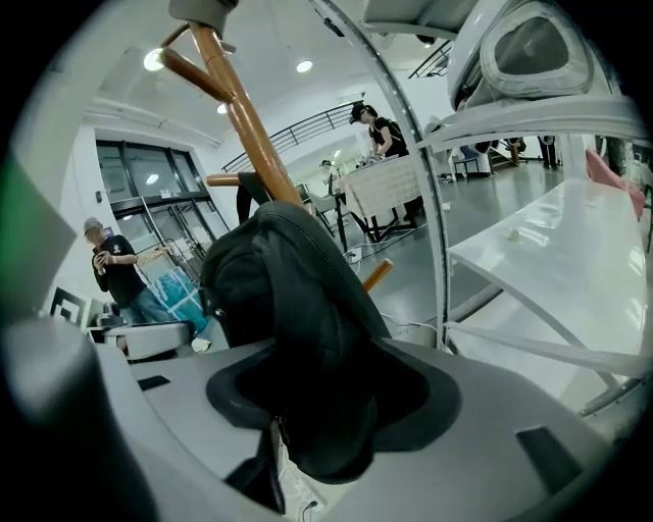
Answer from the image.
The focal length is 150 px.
need distance the backpack at x=296, y=306 to the surface at x=204, y=152
Report lengths in meters.
=> About 6.64 meters.
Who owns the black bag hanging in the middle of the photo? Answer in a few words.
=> Can't tell from the photo.
Quick one: the surface at x=385, y=144 nearer the lens than the backpack at x=296, y=306? Yes or no?
=> no
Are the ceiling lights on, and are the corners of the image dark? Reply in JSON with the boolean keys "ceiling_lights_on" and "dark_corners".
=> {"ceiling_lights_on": true, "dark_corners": true}
How far into the scene is the surface at x=445, y=197, counting from the camera (meters)?
=> Depth: 1.99 meters.
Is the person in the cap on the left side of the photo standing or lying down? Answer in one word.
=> Standing
